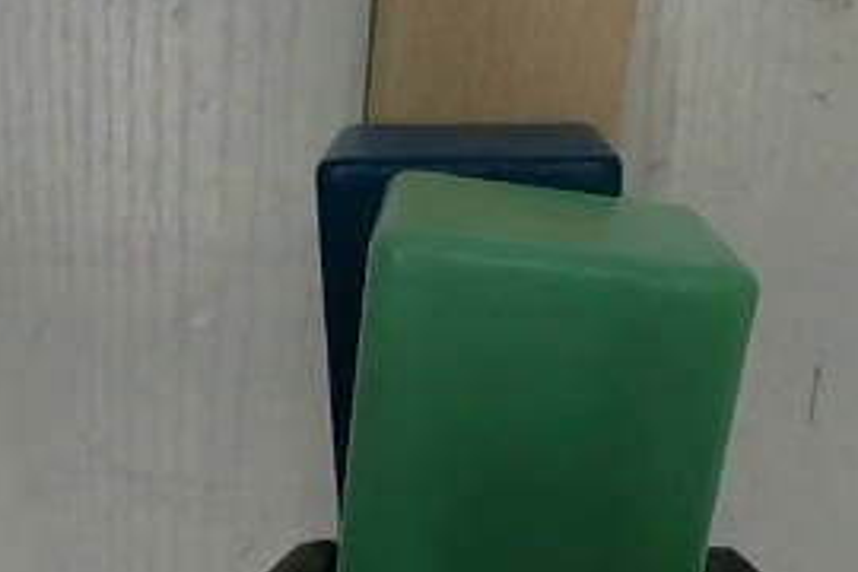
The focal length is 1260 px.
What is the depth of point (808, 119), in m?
0.19
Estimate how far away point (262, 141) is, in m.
0.19
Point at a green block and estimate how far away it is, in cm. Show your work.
Pixel: (554, 338)
Edges: (343, 521), (699, 566)
Apparent span = √((699 − 343)² + (566 − 521)²) = 359 px
Real span ≈ 3.0 cm
Depth = focal length × real span ÷ apparent span = 1260 × 3.0 ÷ 359 = 10.5 cm
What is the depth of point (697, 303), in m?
0.10
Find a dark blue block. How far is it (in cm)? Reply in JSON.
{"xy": [513, 154], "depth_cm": 12.5}
